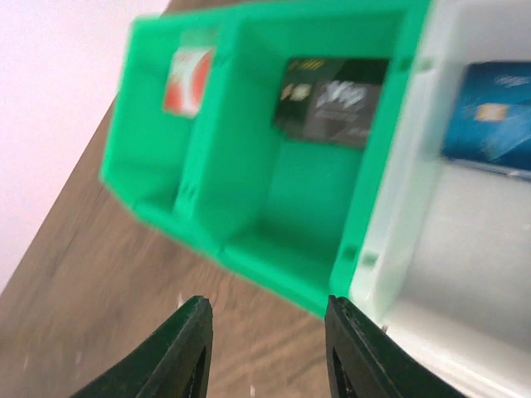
With the camera held level facing south, which way from centre lies the blue credit card at 489,128, west or east?
west
Horizontally speaking, is the black card at 328,97 between the blue credit card at 489,128 and the left edge of the image?
yes
If the gripper pushed the black card at 328,97 sideways away from itself, which way would the black card at 328,97 slide, left or right, from the camera's view?
right
